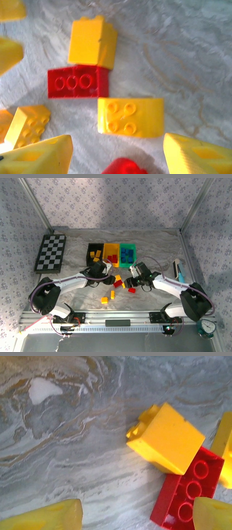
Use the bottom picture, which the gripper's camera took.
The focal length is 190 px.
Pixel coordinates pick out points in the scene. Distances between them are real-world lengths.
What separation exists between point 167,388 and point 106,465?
0.273 ft

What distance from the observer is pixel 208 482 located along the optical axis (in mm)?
140

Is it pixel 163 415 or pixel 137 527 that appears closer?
pixel 163 415

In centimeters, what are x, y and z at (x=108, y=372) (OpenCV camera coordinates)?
(-0.5, -5.6, 15.2)

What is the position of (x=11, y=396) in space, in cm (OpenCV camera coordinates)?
(-7.0, -3.1, 13.4)

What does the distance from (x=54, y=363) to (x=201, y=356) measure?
5.19 inches

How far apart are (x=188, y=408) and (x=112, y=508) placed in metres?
0.105

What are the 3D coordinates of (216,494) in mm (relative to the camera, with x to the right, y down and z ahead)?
(88, 45, 163)

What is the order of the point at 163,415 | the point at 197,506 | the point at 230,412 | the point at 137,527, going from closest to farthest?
the point at 197,506
the point at 163,415
the point at 137,527
the point at 230,412

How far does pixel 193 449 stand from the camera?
0.415ft

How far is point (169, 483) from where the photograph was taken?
141mm

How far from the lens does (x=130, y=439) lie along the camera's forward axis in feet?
0.451

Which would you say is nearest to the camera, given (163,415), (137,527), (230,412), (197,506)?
(197,506)

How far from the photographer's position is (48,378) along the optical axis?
0.141m

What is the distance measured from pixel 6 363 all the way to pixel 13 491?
86mm

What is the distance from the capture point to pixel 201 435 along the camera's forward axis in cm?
12.9

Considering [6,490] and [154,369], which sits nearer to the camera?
[6,490]

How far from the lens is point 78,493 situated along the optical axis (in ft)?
0.451

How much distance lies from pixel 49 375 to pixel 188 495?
0.427ft

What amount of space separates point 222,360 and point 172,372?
2.40 inches

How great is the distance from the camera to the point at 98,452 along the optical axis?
14.4 cm

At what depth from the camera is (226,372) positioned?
18.0 cm

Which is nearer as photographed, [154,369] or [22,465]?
[22,465]
